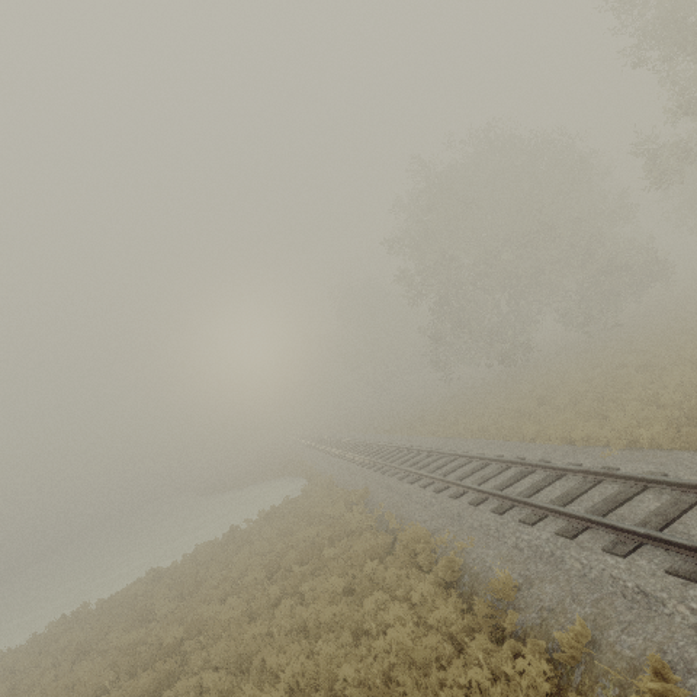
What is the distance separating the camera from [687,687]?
4.88 m

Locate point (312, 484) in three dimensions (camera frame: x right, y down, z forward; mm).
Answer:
(-1963, 7708, 27113)

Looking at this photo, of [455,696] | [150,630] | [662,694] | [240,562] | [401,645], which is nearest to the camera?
[662,694]

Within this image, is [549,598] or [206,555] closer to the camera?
[549,598]

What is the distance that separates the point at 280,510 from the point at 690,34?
2668cm

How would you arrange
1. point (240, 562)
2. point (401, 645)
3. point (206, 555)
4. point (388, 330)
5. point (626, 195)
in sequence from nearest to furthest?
1. point (401, 645)
2. point (240, 562)
3. point (206, 555)
4. point (626, 195)
5. point (388, 330)

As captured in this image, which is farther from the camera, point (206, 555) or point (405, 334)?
point (405, 334)

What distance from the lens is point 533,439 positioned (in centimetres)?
1691

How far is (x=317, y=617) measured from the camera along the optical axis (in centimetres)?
1047

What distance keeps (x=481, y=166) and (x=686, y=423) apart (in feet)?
80.5

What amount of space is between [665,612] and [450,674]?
304 cm

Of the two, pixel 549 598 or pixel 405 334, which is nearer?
pixel 549 598

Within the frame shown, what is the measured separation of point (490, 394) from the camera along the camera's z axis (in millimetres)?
29125

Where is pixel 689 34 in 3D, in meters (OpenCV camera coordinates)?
(13.19, -12.17, 16.79)

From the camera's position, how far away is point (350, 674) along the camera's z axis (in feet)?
26.5

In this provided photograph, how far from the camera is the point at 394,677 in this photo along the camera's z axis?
25.6 feet

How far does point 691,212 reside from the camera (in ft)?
110

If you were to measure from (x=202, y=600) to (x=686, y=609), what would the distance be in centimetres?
1443
